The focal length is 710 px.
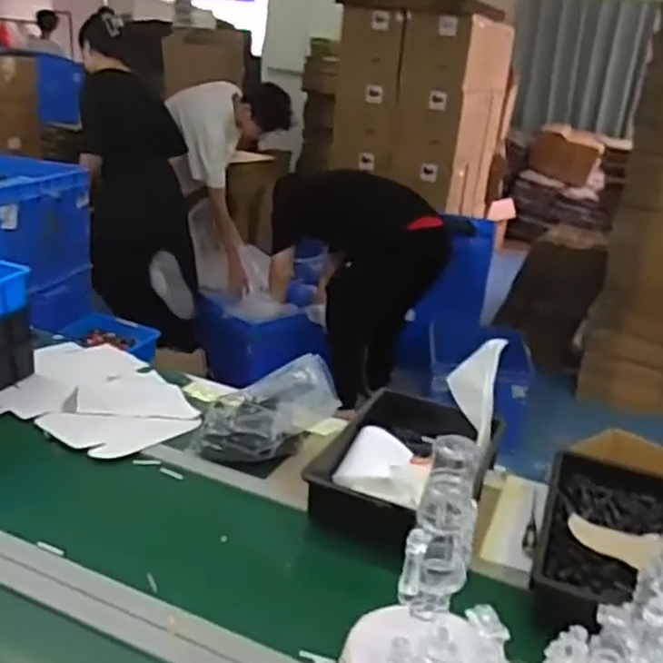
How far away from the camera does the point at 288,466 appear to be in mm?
1329

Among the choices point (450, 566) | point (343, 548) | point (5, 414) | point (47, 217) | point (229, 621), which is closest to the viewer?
point (450, 566)

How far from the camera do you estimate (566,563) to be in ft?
3.483

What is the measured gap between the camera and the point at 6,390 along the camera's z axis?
60.83 inches

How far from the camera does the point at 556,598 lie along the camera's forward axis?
3.368 ft

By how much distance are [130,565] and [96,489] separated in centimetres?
15.1

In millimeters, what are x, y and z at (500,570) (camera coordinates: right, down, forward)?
(260, 367, 1091)

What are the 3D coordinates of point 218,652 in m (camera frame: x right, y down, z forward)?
(-0.152, 0.431, 0.955)

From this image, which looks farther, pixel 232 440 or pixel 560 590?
pixel 232 440

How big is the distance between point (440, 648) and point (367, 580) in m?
0.359

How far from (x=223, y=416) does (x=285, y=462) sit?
15.0 centimetres

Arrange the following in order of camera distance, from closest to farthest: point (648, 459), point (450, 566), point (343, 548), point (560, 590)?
point (450, 566)
point (560, 590)
point (343, 548)
point (648, 459)

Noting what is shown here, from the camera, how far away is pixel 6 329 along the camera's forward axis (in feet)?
4.920

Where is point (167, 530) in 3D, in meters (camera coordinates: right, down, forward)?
(-0.302, 0.367, 1.309)

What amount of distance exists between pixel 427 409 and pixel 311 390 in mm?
259

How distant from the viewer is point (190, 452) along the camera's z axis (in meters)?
1.351

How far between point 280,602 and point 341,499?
0.966 feet

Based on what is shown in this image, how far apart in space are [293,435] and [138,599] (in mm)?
449

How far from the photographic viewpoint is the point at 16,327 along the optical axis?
152.7 centimetres

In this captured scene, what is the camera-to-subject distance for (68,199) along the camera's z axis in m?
2.287

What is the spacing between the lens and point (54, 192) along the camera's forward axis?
2219 millimetres

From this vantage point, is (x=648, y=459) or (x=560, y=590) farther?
(x=648, y=459)

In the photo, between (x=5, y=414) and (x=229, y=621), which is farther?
(x=5, y=414)
